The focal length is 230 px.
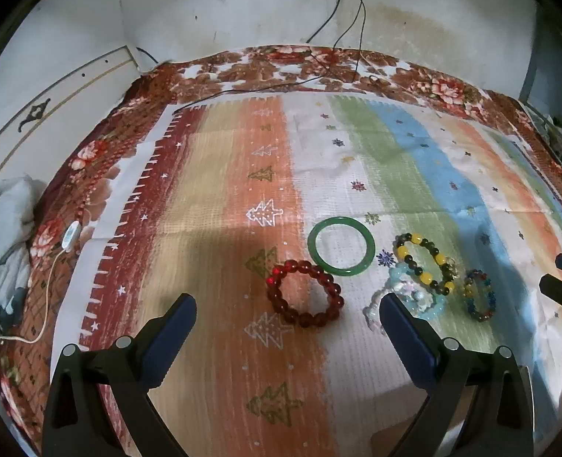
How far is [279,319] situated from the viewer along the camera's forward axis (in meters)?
0.191

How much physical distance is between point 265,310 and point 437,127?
23.74 inches

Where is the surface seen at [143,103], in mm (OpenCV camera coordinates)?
(-431, -391, 532)

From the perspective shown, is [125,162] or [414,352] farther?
[125,162]

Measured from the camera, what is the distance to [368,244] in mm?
243

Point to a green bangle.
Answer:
(341, 246)

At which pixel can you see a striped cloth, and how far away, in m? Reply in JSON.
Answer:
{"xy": [224, 218], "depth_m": 0.267}

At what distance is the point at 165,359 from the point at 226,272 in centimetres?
15.4

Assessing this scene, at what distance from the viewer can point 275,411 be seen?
13.5 cm

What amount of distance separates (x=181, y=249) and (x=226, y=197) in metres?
0.090

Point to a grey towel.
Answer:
(7, 218)

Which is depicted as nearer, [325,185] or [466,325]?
[466,325]

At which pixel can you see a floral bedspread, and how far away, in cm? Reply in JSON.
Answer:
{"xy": [357, 63], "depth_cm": 66.7}

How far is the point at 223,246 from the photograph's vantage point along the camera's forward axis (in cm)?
24.3

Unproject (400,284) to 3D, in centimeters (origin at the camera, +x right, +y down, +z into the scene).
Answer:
(12.4, 5.8, 20.6)

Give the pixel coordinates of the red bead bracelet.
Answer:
(305, 293)

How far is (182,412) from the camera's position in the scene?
13.0 cm

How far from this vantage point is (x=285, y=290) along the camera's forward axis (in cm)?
20.9

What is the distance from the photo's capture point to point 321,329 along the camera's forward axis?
0.606 feet

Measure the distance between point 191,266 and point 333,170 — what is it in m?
0.234

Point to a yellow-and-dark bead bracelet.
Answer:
(425,262)

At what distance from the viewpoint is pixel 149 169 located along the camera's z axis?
0.342 m

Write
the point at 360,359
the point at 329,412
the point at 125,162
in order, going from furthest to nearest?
the point at 125,162
the point at 360,359
the point at 329,412
